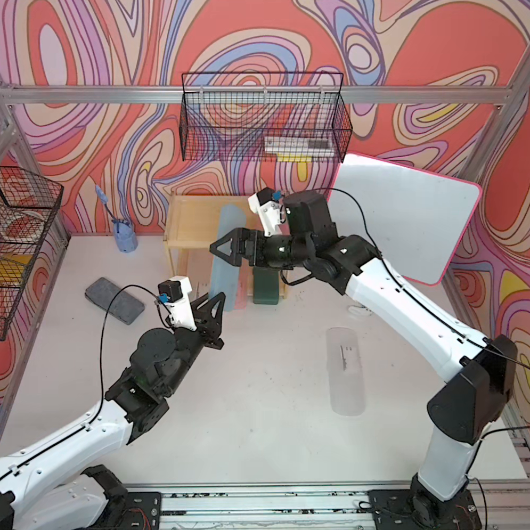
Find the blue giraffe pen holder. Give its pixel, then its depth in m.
(126, 239), 1.147 m
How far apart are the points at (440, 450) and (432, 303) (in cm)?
23.5
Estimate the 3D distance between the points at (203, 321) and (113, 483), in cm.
32.0
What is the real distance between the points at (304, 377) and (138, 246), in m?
0.628
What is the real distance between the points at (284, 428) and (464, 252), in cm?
74.0
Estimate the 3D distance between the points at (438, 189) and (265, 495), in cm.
80.6
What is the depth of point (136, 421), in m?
0.566
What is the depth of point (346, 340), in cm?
99.2
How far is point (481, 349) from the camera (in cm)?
47.3
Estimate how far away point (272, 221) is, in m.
0.711
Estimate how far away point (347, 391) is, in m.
0.910
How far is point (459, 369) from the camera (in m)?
0.462
